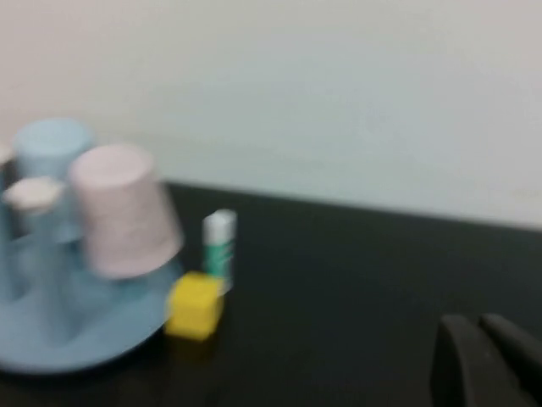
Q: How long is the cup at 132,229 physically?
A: 91 mm
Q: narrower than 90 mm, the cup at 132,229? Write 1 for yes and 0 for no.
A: 1
